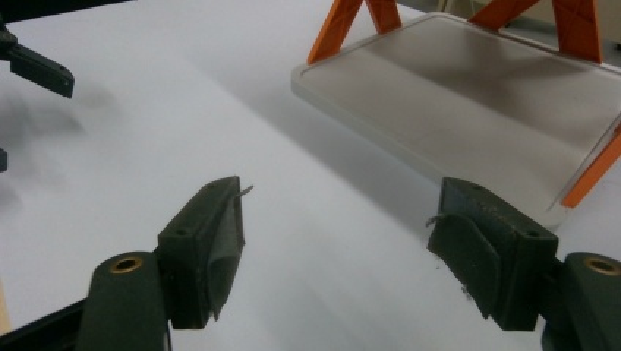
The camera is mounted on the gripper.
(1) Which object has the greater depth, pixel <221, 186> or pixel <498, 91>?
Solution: Pixel <498, 91>
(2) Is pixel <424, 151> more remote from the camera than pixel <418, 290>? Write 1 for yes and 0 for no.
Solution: 1
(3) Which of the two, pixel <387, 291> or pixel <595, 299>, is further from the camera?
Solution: Pixel <387, 291>
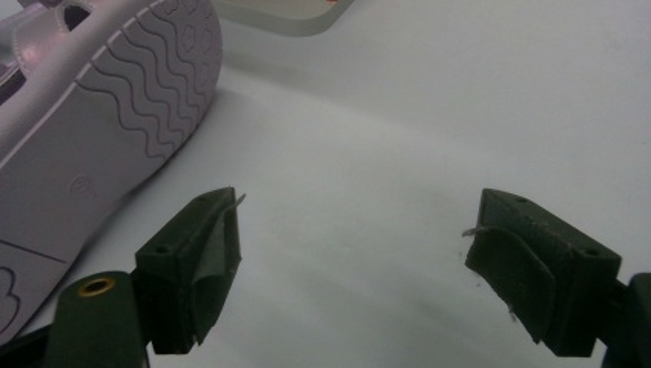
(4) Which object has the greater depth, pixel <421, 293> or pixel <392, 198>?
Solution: Pixel <392, 198>
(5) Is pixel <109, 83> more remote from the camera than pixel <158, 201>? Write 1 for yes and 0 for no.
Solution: 0
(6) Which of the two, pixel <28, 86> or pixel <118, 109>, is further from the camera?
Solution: Pixel <118, 109>
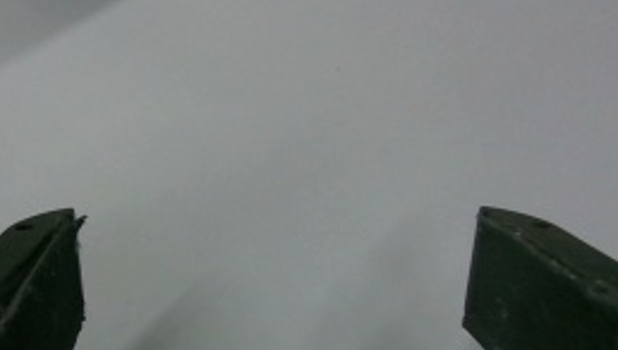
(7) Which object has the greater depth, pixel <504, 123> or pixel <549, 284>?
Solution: Pixel <504, 123>
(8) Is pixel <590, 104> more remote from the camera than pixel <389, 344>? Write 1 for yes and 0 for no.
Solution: 1
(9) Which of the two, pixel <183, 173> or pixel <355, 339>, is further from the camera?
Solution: Pixel <183, 173>
